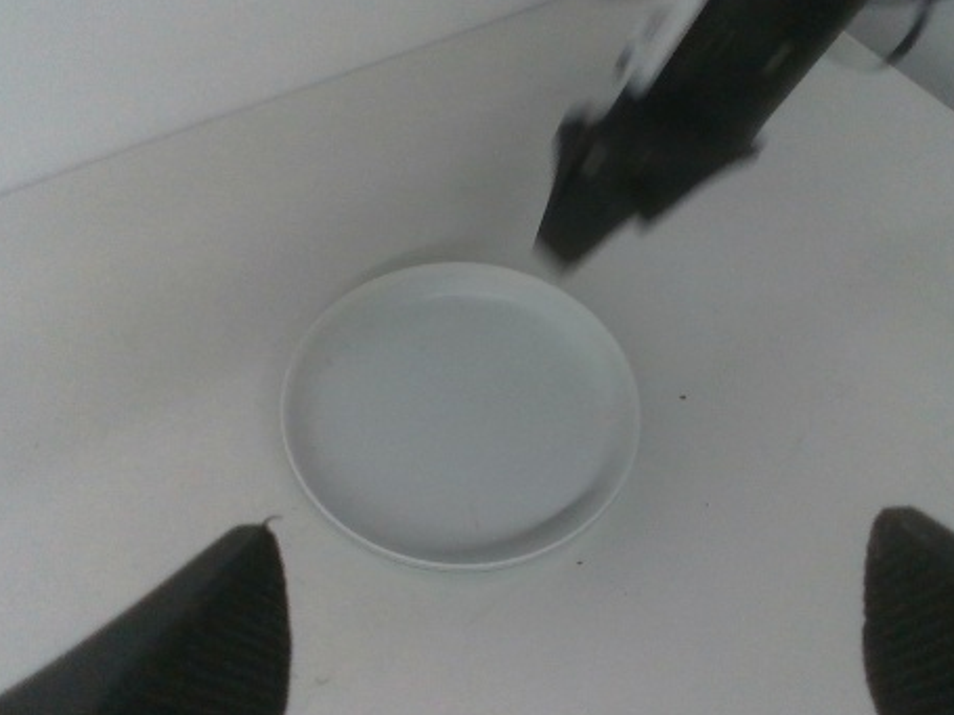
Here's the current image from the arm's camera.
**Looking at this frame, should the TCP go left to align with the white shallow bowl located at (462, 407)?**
yes

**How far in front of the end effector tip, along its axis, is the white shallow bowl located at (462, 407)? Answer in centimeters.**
39.5 centimeters

